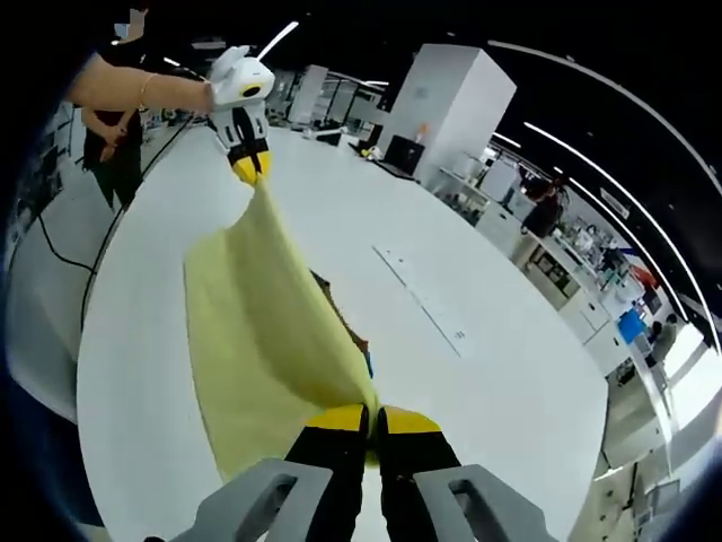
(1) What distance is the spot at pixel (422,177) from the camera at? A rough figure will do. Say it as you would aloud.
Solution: two hundred sixty-six centimetres
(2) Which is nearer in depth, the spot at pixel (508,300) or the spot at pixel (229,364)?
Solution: the spot at pixel (229,364)
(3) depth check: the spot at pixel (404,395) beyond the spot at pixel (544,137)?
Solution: no
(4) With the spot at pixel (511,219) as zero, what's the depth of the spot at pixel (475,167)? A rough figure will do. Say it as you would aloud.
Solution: thirty-four centimetres
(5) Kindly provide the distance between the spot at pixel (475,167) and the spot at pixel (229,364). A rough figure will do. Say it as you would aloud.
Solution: two hundred seventy-five centimetres
